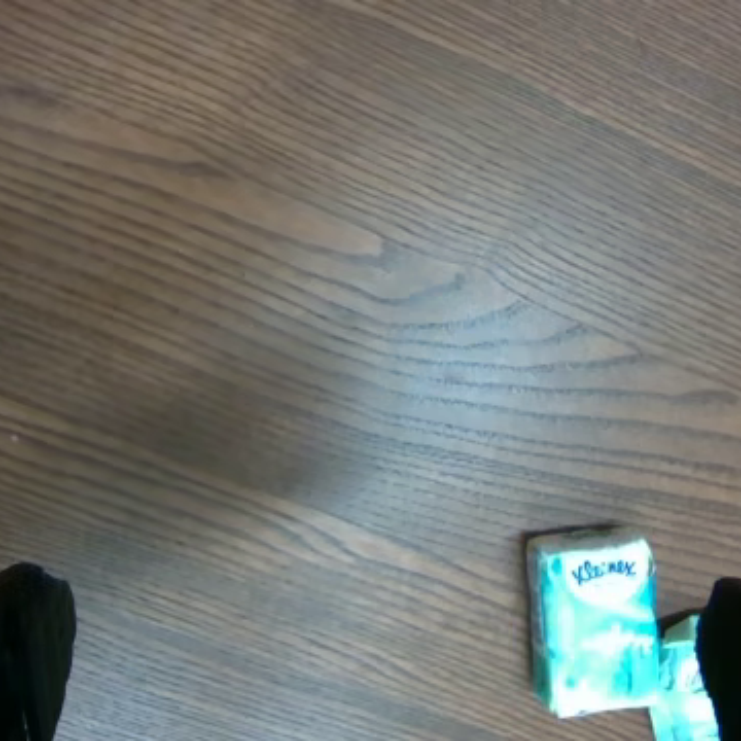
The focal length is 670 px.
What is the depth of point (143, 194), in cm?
27.8
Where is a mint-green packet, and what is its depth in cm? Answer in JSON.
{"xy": [589, 565], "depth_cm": 28.5}
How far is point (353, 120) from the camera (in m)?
0.288
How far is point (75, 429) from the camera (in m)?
0.279
